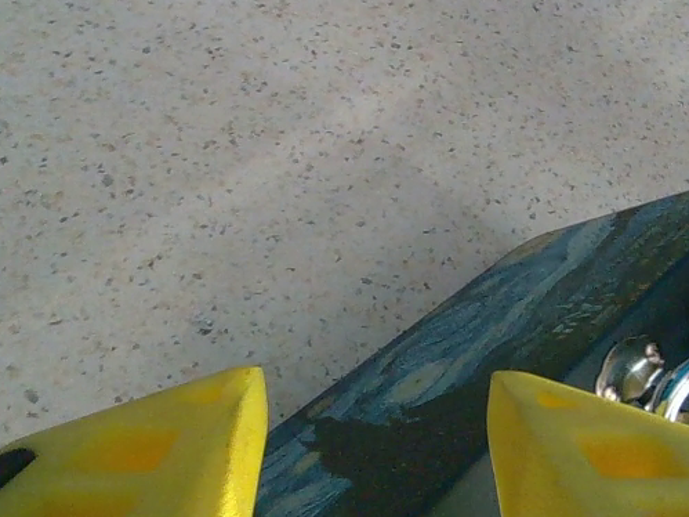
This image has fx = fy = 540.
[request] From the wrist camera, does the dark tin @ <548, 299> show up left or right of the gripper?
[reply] Right
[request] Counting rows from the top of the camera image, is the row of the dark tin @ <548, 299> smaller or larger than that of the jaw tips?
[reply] Smaller
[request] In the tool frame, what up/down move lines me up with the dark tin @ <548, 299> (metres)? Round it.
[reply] 0.03 metres down
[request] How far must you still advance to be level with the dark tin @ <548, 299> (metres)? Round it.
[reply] 0.07 metres
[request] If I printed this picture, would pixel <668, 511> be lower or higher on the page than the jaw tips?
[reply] Lower
